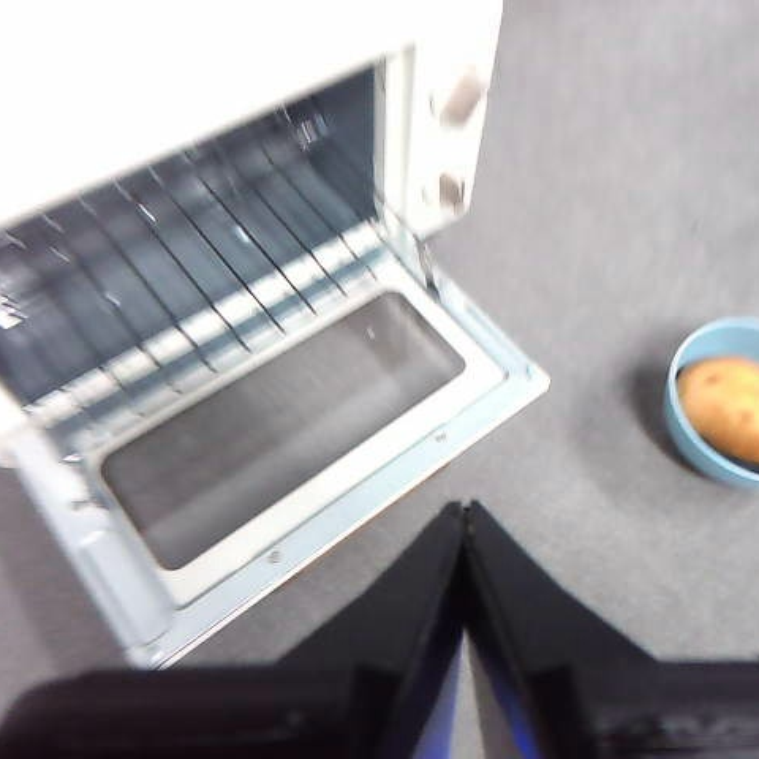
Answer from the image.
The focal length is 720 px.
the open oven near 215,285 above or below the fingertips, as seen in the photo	above
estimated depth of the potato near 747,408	47.6 centimeters
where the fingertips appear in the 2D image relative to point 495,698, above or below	above
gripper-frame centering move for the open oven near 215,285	left by 17.1 centimeters and down by 4.1 centimeters
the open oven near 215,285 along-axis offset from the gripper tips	38.1 centimeters
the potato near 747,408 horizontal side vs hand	right
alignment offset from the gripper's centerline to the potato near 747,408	right by 18.7 centimeters and down by 11.3 centimeters
